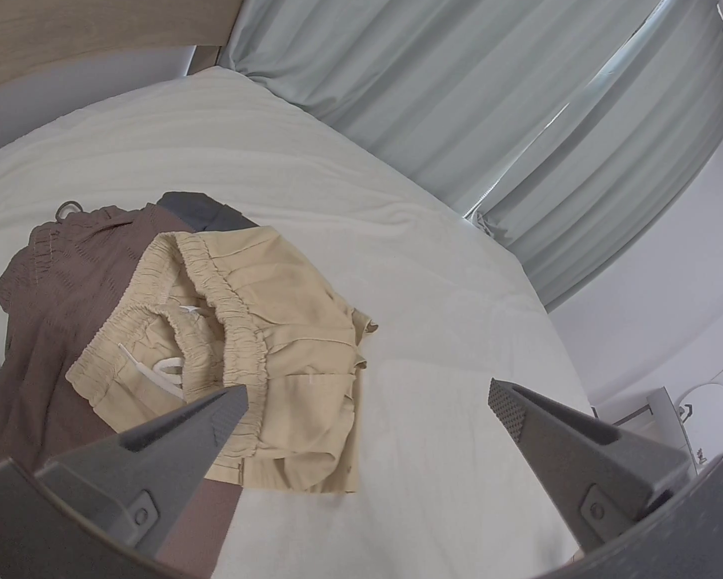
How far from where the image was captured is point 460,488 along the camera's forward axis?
33.8 cm

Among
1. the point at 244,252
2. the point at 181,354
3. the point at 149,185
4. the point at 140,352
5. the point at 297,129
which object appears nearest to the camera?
the point at 140,352

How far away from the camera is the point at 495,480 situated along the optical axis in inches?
14.92

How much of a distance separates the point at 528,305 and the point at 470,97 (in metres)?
0.97

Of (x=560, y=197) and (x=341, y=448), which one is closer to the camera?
(x=341, y=448)

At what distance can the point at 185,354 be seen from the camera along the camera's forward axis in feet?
0.56

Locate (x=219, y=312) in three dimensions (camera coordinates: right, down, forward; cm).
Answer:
(-10.8, 1.9, 18.3)

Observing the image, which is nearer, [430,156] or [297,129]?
[297,129]

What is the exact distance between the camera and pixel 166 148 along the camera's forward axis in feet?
1.18

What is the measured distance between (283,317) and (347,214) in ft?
1.45

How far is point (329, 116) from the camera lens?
970mm

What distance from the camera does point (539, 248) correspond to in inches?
60.48

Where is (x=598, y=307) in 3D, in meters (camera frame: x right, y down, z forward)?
(1.855, 0.194, 1.601)

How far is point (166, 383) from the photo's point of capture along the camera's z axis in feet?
0.55

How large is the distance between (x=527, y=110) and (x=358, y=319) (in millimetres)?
1265

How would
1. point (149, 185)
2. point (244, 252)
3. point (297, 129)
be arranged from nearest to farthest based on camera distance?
1. point (244, 252)
2. point (149, 185)
3. point (297, 129)

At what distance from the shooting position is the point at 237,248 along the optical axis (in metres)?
0.26

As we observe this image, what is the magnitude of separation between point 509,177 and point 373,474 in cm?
141.9

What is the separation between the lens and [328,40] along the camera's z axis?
0.72m

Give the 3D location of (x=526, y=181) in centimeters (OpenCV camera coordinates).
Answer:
(90.4, -56.7, 118.9)

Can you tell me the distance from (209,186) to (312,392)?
395mm

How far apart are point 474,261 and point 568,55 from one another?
107.1 centimetres

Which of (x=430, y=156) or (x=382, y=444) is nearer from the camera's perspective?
(x=382, y=444)
